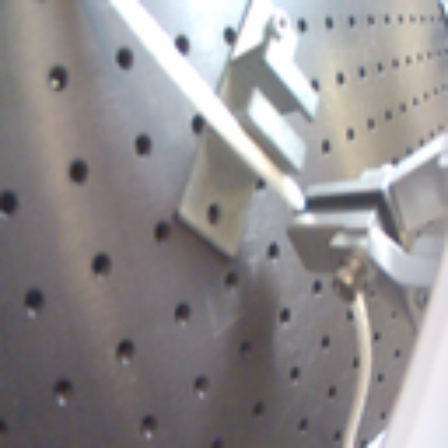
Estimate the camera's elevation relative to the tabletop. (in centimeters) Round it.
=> It's 12 cm up.
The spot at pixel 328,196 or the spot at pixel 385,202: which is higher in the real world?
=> It's the spot at pixel 385,202.
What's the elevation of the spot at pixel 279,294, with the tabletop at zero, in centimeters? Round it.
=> It's 0 cm up.
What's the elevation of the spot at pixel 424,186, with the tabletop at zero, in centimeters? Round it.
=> It's 7 cm up.
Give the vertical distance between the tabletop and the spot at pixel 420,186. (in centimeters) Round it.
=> Its height is 7 cm.
